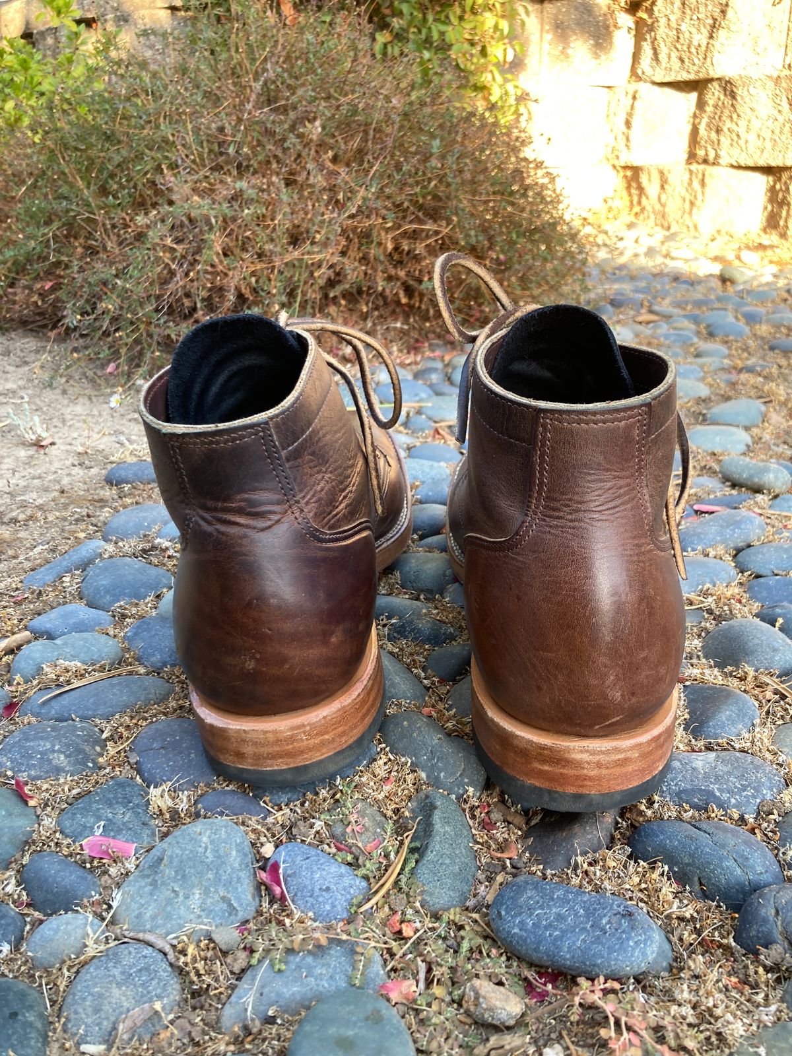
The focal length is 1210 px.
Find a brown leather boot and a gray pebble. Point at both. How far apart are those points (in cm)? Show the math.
Brown leather boot: pixel (566, 554), depth ≈ 44.6 cm
Gray pebble: pixel (577, 929), depth ≈ 42.8 cm
Offset in the image plane ≈ 13.3 cm
Depth offset = 44.6 - 42.8 = 1.8 cm
Distance = √(offset in the image plane² + depth offset²) = √(13.3² + 1.8²) = 13.4 cm
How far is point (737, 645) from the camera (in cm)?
58.4
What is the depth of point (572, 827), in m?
0.48
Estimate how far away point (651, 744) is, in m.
0.46
